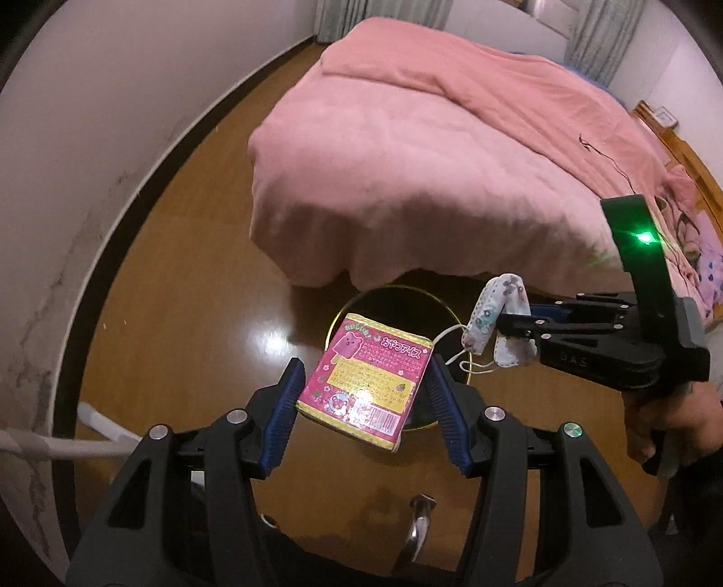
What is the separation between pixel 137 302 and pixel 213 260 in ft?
0.877

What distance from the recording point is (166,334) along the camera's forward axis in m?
0.580

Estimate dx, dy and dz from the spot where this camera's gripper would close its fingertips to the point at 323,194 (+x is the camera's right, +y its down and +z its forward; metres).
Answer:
(-0.050, -0.163, 0.209)

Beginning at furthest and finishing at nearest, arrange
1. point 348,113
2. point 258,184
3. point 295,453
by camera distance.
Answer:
point 295,453 → point 348,113 → point 258,184

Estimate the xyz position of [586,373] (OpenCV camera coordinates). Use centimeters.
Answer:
(12.2, 4.3, 11.0)

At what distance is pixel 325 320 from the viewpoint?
2.212 ft

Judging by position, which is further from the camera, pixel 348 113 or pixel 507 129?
pixel 507 129

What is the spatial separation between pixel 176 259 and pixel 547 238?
2.954ft

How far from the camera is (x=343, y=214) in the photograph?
347 millimetres

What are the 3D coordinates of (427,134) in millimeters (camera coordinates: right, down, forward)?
(112, -274, 413)

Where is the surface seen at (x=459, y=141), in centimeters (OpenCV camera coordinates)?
(17.8, -27.9, 43.2)

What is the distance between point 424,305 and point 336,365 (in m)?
0.403

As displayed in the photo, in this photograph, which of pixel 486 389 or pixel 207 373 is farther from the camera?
pixel 486 389

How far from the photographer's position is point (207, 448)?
0.191 feet

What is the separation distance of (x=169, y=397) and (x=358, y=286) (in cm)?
52.9

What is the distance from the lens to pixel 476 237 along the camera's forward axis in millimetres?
395

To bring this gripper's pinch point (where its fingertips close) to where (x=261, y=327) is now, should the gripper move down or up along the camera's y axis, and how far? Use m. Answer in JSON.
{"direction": "down", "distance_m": 0.046}

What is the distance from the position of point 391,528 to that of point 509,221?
682 mm

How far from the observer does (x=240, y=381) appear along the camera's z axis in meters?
0.574

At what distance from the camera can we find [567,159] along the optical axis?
1.892ft

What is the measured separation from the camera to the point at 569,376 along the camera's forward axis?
2.356 ft

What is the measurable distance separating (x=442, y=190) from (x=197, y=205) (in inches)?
30.98

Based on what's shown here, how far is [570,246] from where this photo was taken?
40.5 cm

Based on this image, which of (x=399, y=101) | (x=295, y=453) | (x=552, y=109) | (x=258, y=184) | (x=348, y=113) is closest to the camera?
(x=258, y=184)

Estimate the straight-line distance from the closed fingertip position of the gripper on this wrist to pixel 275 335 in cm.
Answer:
55.0

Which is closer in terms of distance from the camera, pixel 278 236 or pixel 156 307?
pixel 278 236

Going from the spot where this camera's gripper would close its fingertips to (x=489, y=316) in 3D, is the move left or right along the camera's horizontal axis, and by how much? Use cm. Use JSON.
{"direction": "right", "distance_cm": 10.1}
